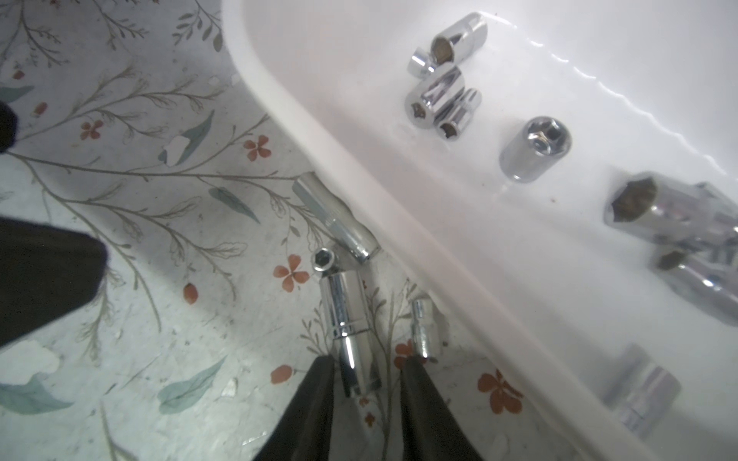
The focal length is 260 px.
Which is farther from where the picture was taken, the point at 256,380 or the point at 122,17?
the point at 122,17

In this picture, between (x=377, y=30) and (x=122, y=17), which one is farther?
(x=122, y=17)

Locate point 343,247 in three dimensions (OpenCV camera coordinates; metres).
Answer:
(-0.010, 0.009, 0.117)

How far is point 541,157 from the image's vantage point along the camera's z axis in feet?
0.36

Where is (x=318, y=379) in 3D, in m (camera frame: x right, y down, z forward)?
(-0.015, 0.045, 0.081)

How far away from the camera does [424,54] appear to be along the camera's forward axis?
137 mm

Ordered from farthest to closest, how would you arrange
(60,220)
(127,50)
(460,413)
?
(127,50), (60,220), (460,413)

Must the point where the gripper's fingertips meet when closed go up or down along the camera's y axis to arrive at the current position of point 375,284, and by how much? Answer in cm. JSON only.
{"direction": "up", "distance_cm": 2.7}

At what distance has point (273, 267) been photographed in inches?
4.49

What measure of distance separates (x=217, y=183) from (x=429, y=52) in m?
0.13

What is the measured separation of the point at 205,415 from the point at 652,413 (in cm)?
16.6

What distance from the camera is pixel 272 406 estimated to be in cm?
9.8

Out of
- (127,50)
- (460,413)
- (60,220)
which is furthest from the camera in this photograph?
(127,50)

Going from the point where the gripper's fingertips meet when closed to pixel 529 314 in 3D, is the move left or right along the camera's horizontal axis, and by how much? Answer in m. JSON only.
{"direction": "right", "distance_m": 0.068}

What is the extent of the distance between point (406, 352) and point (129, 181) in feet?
0.49

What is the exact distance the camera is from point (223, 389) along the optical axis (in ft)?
0.33

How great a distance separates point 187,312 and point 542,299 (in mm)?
149

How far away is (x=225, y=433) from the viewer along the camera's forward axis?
0.311 ft

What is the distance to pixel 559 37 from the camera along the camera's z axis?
0.14 metres

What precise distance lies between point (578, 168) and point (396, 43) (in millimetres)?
111

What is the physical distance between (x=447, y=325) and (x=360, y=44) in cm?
13.2

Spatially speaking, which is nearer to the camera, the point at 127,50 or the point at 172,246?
the point at 172,246

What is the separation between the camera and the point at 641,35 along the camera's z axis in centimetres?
11.4

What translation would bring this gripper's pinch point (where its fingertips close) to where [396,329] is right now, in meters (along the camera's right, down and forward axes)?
(0.012, -0.011, 0.011)

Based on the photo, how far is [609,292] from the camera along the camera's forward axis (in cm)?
10.9

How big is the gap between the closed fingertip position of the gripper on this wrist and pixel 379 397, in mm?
12

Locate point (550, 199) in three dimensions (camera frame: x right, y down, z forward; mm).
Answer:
(87, -11, 121)
